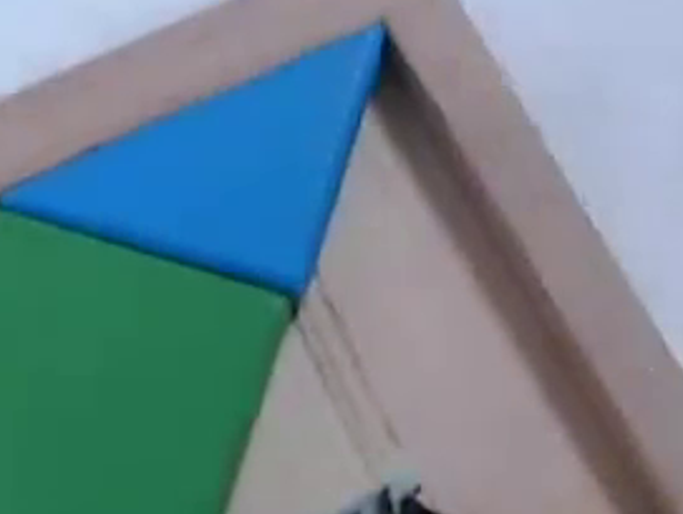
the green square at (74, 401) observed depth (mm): 130
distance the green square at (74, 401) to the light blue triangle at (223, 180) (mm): 31
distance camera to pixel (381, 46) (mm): 146
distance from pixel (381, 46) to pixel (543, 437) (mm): 53
